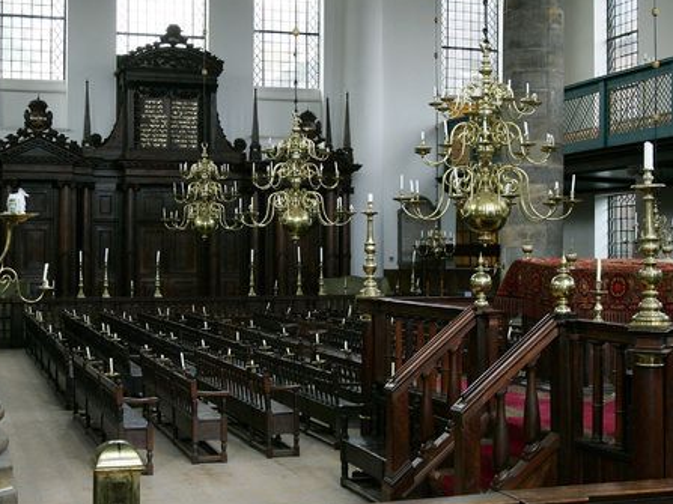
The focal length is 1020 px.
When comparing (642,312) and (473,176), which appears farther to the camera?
(473,176)

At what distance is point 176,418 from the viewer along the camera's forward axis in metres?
9.70

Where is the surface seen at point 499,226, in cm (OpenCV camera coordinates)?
(140, -22, 885)

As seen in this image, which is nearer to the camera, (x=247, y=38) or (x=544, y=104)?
(x=544, y=104)

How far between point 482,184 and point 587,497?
6010 mm

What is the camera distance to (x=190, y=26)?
23.4 meters

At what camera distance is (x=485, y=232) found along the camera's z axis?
29.9ft

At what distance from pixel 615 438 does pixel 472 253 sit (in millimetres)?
17405

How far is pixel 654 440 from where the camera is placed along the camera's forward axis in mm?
5226

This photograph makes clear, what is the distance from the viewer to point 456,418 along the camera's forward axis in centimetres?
591

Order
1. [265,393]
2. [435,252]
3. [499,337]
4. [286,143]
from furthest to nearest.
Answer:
[435,252] > [286,143] > [265,393] > [499,337]

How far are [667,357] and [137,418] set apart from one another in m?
5.02

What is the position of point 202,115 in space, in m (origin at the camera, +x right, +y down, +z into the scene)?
(-2.94, -3.01, 22.28)

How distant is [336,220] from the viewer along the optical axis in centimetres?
2260

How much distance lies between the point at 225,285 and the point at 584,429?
16.3 metres

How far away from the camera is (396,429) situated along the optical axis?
704 cm

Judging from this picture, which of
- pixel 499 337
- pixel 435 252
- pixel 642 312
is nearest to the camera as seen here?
pixel 642 312

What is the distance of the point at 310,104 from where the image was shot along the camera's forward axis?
79.6 feet

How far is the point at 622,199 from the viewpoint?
24.0 metres

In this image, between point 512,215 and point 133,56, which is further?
point 133,56

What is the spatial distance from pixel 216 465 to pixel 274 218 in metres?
14.3

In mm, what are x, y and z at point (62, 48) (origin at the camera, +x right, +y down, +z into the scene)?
(-6128, -4546, 22606)

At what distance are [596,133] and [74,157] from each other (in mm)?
10496
